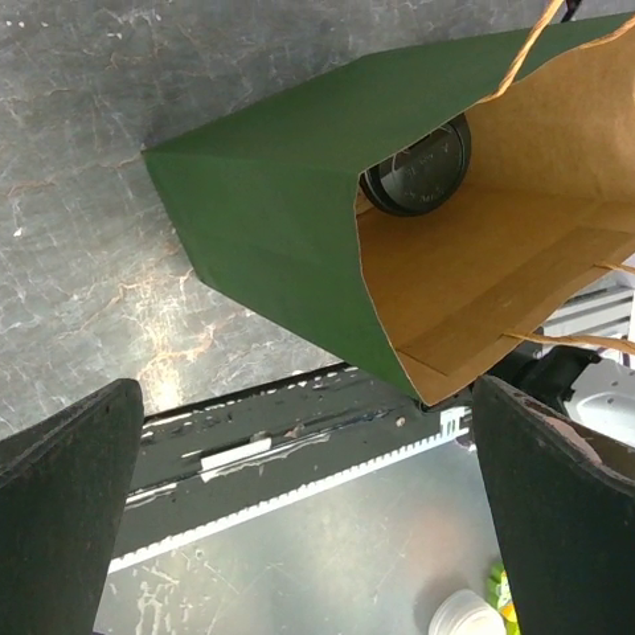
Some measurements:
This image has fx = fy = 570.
required lateral move for the paper bag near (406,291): Right
jaw tips to the paper bag forward along the gripper's axis: 152 mm
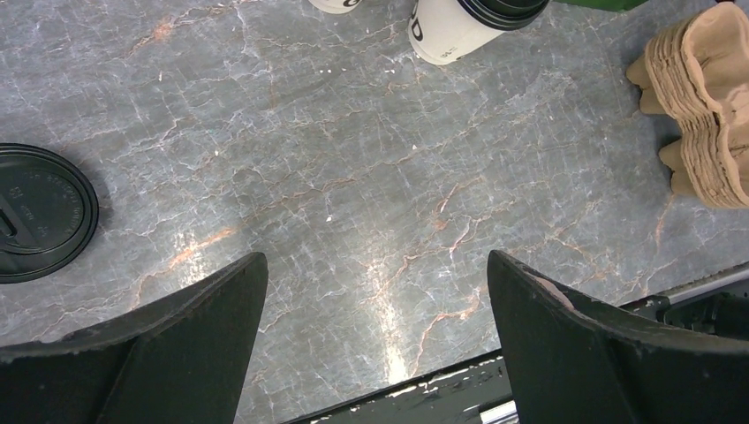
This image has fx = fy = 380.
required lateral move for the cup near (453,26): Right
jaw tips to the black lid near (48,194) forward along the gripper's axis: 100 mm
